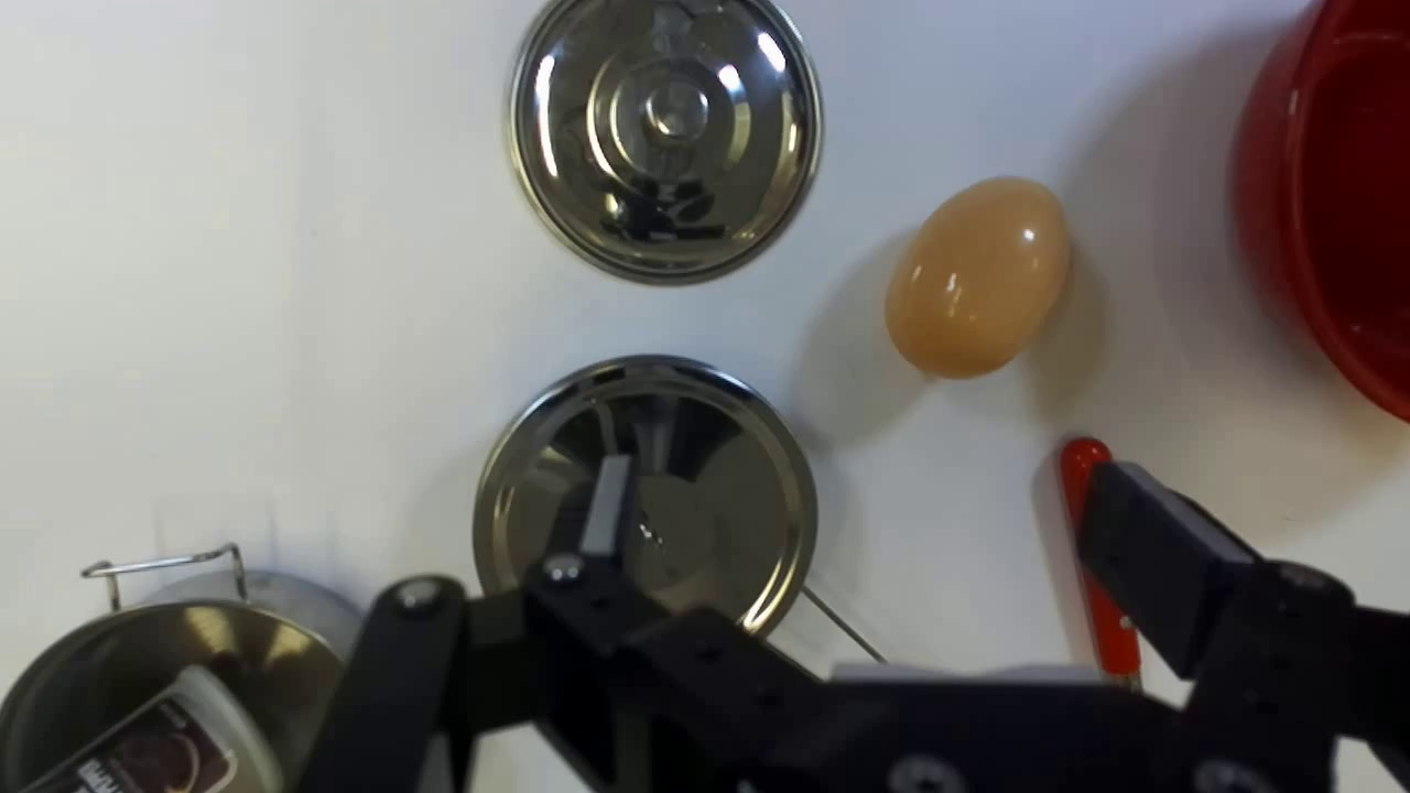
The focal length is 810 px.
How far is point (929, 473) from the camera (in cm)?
27.2
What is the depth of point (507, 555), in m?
0.230
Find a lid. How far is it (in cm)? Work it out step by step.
Position in the image: (715, 473)
Opposite edges: (487, 460), (816, 512)
Apparent span = sqrt((816 - 487)^2 + (512 - 460)^2) = 333 px
Physical span ≈ 9.7 cm
Depth = focal length * physical span / apparent span = 810 * 9.7 / 333 = 23.6 cm
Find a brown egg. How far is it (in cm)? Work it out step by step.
Position in the image: (978, 278)
Opposite edges: (917, 369), (1043, 186)
Apparent span = sqrt((1043 - 917)^2 + (369 - 186)^2) = 222 px
Physical span ≈ 6.2 cm
Depth = focal length * physical span / apparent span = 810 * 6.2 / 222 = 22.6 cm
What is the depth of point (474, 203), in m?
0.237
